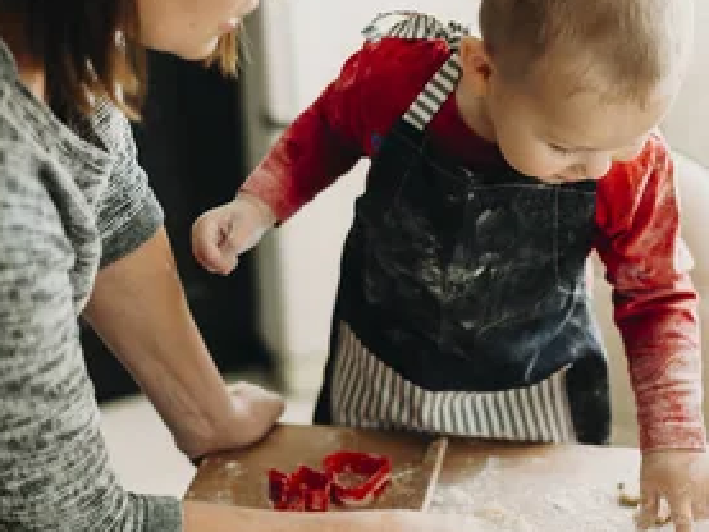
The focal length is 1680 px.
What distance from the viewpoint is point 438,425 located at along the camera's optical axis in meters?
1.63

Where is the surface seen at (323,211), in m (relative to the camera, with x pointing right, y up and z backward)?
(-0.05, 0.09, -2.79)

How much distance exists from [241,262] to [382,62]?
1.37 meters

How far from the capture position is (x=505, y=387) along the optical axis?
1643 millimetres

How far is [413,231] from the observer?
63.3 inches

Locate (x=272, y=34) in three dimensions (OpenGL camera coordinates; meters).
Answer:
(-0.13, 0.37, -2.68)

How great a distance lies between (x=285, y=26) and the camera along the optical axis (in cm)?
265

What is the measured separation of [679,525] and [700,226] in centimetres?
54

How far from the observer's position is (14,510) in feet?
3.67

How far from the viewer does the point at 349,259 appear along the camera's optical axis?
170cm

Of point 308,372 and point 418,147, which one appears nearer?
point 418,147

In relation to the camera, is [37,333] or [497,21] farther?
[497,21]

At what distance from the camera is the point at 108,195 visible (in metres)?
1.43

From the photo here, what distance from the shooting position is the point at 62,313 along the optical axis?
43.5 inches

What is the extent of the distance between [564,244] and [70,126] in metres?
0.56

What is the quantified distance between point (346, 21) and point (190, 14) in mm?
1560

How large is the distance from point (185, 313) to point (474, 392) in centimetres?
30

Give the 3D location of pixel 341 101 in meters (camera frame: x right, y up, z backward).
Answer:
(-0.01, 0.16, -1.65)

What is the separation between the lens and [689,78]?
2.31 meters

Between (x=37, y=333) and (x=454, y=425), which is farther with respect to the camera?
(x=454, y=425)

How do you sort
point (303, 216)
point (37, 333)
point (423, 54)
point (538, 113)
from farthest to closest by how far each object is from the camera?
point (303, 216)
point (423, 54)
point (538, 113)
point (37, 333)

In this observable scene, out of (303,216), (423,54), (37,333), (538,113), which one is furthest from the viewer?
(303,216)

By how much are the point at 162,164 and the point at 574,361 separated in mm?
1296
